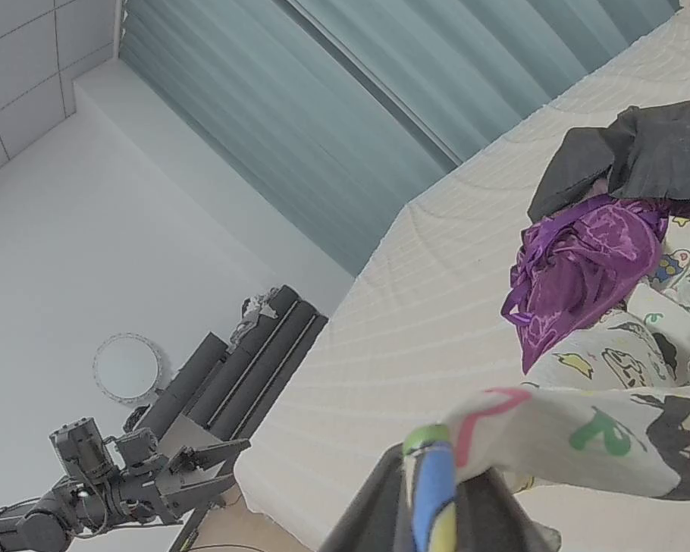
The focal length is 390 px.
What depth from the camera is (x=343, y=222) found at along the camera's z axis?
2830 mm

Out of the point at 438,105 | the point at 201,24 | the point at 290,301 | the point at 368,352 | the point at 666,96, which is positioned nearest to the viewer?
the point at 666,96

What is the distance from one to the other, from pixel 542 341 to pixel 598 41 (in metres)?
1.389

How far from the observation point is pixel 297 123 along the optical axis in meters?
2.356

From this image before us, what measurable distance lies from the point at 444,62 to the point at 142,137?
2426 millimetres

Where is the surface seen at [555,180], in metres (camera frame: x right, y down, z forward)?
(0.321, -0.146, 0.533)

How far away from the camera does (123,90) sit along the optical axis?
2.877m

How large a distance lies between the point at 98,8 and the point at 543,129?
3106 mm

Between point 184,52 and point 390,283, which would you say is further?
point 184,52

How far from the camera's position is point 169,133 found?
116.86 inches

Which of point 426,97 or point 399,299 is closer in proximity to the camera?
point 399,299

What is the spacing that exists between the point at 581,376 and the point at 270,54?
235.3 centimetres

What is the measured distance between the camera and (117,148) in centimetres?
299.7

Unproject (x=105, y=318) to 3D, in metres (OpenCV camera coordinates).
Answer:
(-1.797, 0.333, 2.785)

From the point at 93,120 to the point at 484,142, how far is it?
3123 millimetres

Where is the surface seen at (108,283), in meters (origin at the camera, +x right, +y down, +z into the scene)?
(-1.815, 0.080, 2.856)

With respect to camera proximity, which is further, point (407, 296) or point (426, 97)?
point (426, 97)

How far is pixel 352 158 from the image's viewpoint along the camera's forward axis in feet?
7.579

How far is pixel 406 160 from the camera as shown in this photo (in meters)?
2.086

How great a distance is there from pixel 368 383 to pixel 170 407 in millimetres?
2087

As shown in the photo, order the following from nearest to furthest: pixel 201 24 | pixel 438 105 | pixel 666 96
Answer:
pixel 666 96
pixel 438 105
pixel 201 24

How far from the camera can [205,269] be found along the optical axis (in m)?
3.175

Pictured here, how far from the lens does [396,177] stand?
2.215 meters
